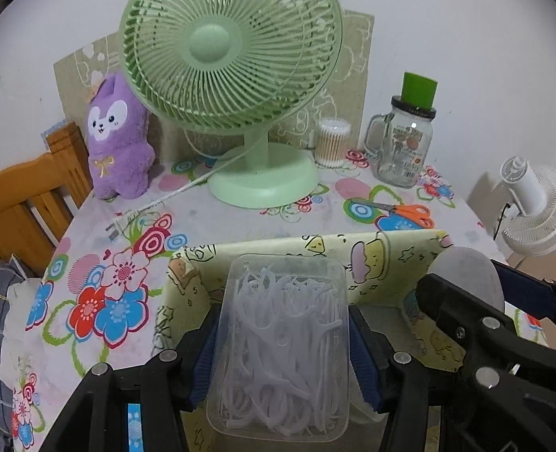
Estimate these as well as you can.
**Question:** Give the depth of the spot at pixel (243,60) relative to the camera.
**Answer:** 168 mm

**Question:** Need the closer of the spot at pixel (474,147) and the spot at pixel (181,173) to the camera.
**Answer:** the spot at pixel (181,173)

**Question:** Depth-wise, which is further back, the spot at pixel (382,281) or the spot at pixel (333,399)?
**Answer:** the spot at pixel (382,281)

**Question:** How far back from the lens is the spot at pixel (105,333)?
**Answer:** 190 mm

